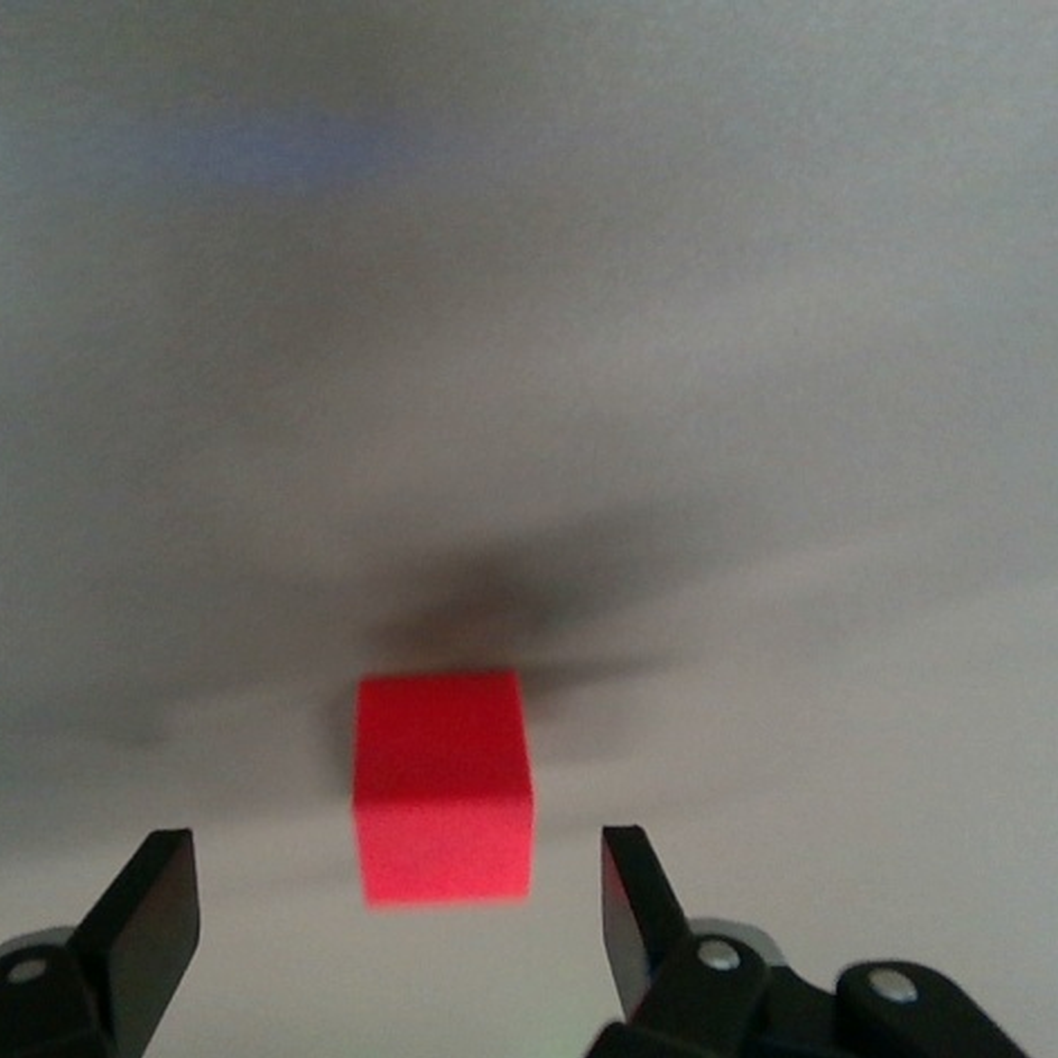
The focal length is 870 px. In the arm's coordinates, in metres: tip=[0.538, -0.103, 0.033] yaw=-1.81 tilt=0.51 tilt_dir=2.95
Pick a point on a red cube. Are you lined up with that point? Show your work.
Red cube: at (442, 785)
Spot straight below the gripper: (399, 846)
Error right in the picture ≈ 0.009 m
Error up in the picture ≈ 0.010 m
Picture right, in the arm's axes = (cos(yaw), sin(yaw)) = (cos(-1.81), sin(-1.81)) = (-0.237, -0.972)
Picture up, in the arm's axes = (-sin(yaw), cos(yaw)) = (0.972, -0.237)
Move = error right · picture right + error up · picture up = 0.009 · (-0.237, -0.972) + 0.010 · (0.972, -0.237) = (0.008, -0.011) m
Goal = tip + move = (0.538, -0.103) + (0.008, -0.011) = (0.546, -0.114) m
Distance to move = √(0.008² + (-0.011)²) = 0.014 m
Lined up (within 0.02 m)? 0.014 < 0.02, so yes
